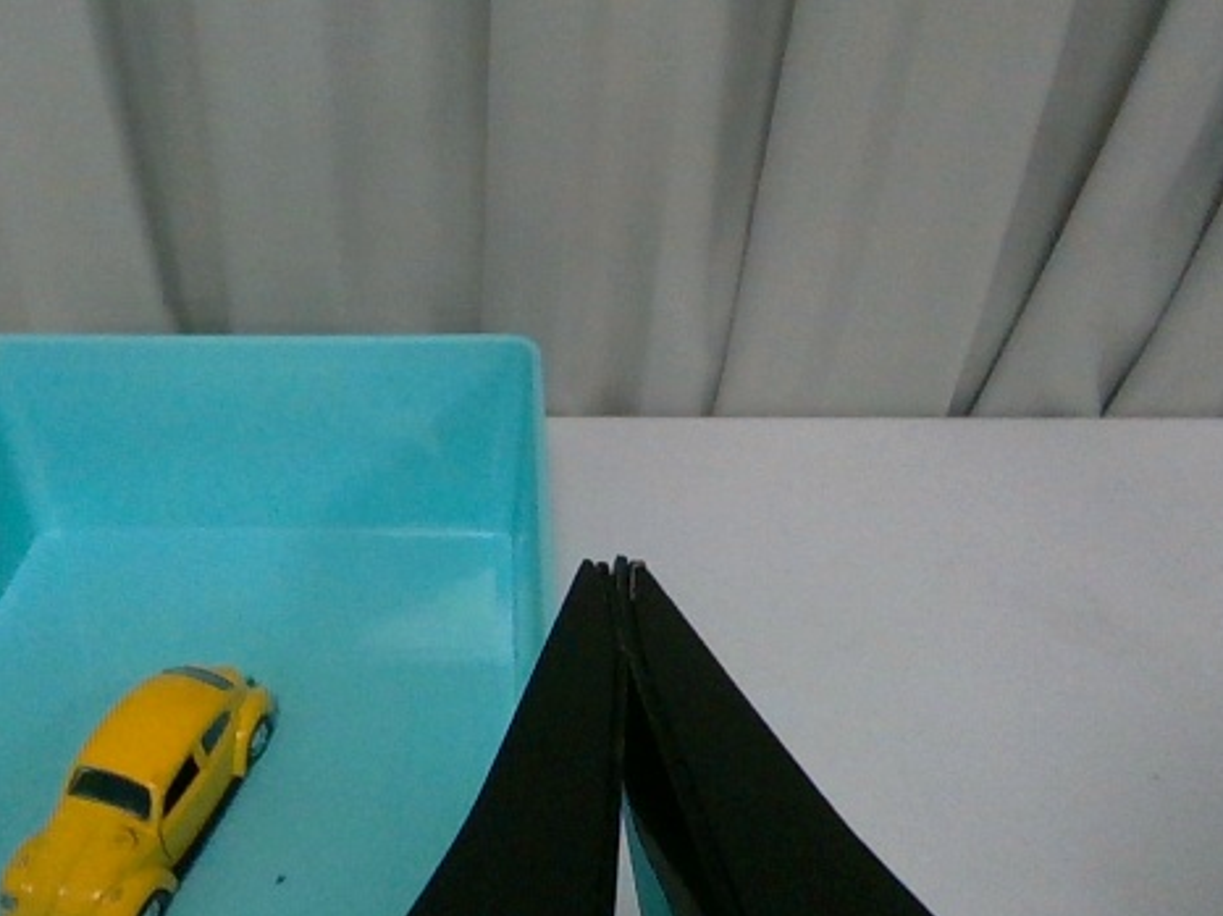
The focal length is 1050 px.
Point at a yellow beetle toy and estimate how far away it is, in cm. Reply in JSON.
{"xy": [140, 846], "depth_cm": 31.8}
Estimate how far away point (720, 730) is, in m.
0.075
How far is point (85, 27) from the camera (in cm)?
43.8
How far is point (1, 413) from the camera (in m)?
0.456
